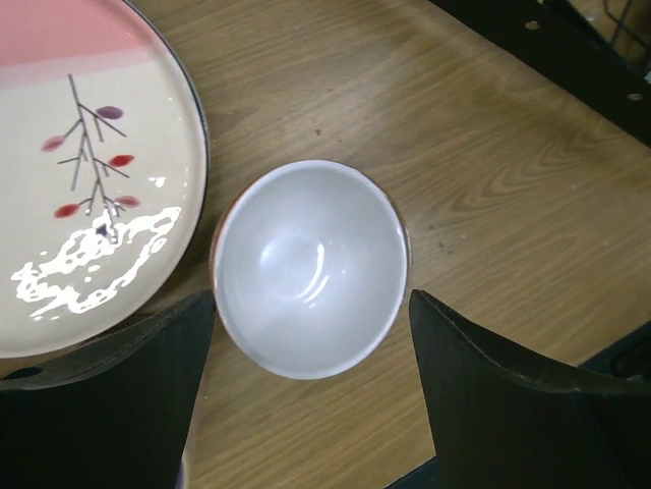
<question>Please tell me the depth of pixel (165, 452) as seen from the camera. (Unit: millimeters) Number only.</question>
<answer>106</answer>
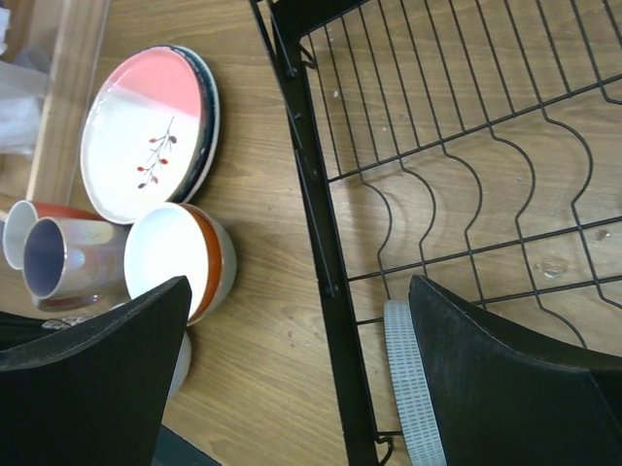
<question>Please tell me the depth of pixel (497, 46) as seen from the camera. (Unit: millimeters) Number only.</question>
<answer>303</answer>
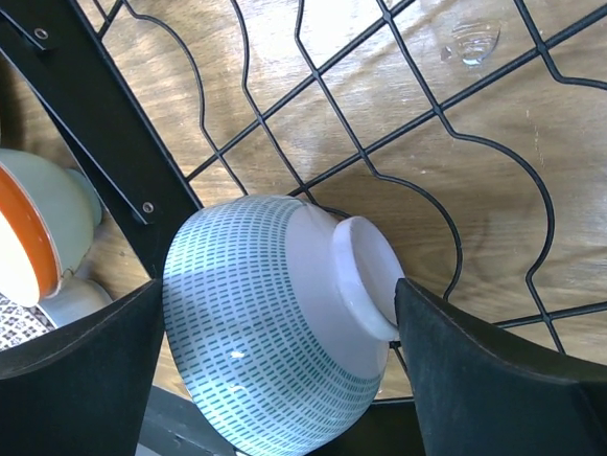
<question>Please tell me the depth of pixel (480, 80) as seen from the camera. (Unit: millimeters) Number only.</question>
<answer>147</answer>
